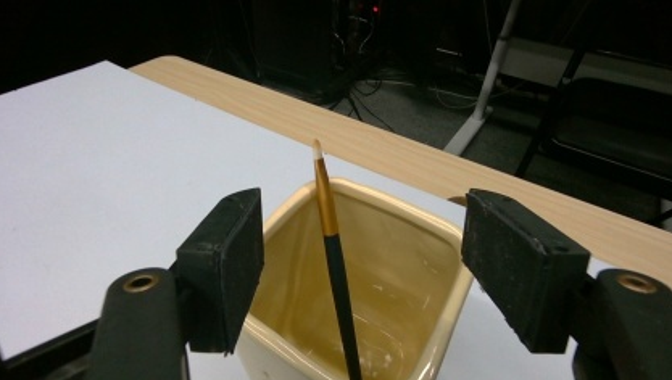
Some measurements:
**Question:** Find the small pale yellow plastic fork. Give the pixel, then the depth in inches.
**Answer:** I can't tell, because I don't see any small pale yellow plastic fork.

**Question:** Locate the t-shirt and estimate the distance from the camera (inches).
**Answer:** I can't see the t-shirt here.

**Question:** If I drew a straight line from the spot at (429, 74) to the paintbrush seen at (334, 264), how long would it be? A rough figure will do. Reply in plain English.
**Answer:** Going straight from the spot at (429, 74) to the paintbrush seen at (334, 264) covers 70 inches.

